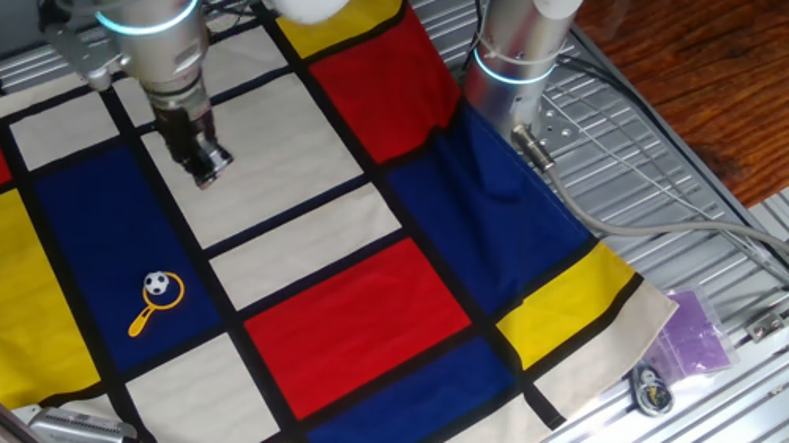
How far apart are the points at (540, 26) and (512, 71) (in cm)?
9.4
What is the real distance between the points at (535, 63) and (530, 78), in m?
0.03
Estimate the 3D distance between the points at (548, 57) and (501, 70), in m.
0.07
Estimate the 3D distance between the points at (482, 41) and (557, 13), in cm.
13.3
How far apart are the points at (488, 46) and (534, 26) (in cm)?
8.8
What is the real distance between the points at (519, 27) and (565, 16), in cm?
6.1
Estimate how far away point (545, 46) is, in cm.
101.9
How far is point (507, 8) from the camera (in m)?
0.99
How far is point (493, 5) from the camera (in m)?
1.02
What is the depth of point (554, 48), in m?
1.03
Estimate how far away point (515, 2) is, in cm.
97.0
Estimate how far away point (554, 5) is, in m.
0.94
